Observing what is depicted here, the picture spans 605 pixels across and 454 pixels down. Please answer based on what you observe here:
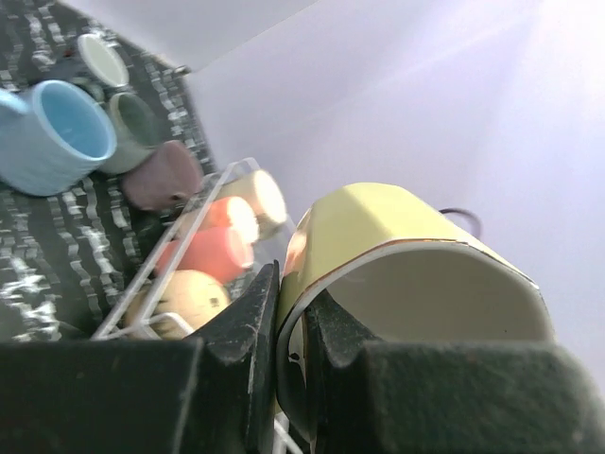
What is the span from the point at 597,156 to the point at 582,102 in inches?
3.97

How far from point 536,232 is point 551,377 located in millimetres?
785

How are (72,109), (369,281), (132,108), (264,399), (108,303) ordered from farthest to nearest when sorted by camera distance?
1. (132,108)
2. (108,303)
3. (72,109)
4. (369,281)
5. (264,399)

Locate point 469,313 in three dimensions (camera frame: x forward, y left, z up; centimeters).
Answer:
(13.9, -6.5, -3.2)

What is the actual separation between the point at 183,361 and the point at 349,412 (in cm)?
2.5

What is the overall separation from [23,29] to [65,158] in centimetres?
25.1

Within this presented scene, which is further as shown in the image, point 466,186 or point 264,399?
point 466,186

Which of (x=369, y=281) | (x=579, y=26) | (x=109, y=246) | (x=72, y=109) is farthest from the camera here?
(x=579, y=26)

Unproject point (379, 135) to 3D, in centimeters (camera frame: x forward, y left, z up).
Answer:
(78.1, -17.7, 19.8)

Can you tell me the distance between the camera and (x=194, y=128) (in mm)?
823

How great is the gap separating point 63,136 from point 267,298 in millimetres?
431

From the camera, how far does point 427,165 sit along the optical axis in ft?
2.459

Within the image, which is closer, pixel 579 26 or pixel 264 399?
pixel 264 399

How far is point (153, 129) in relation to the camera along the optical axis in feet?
1.704

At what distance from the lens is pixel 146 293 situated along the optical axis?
0.404m

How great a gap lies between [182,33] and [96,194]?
1.514ft

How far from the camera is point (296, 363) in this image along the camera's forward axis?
11.1 cm

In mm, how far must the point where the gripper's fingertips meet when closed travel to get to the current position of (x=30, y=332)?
323

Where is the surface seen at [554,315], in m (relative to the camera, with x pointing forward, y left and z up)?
(0.688, -0.486, -0.161)

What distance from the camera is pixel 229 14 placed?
77.3cm

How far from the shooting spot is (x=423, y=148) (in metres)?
0.752

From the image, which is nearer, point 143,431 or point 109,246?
point 143,431

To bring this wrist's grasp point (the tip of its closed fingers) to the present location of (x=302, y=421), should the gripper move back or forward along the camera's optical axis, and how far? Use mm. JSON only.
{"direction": "back", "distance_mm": 40}

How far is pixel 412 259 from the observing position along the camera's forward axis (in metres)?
0.158

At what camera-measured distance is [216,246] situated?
0.451 m

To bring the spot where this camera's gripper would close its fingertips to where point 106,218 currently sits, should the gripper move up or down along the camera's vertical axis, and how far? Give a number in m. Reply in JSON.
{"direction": "up", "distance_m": 0.033}

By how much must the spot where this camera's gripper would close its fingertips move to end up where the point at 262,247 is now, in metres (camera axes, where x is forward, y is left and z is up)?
(0.679, 0.072, -0.021)
